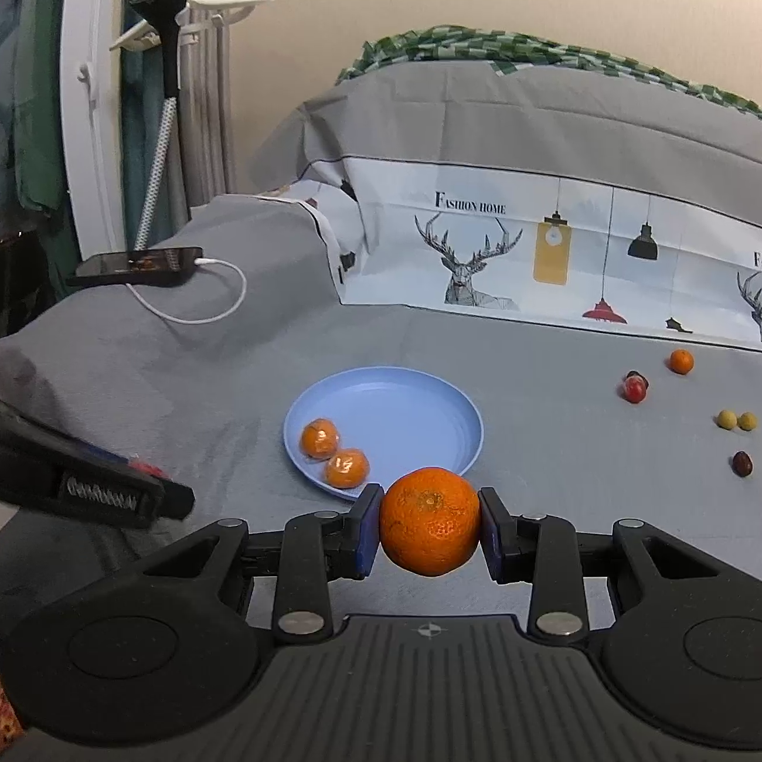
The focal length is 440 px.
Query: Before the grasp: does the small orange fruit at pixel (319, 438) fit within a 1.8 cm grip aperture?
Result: No
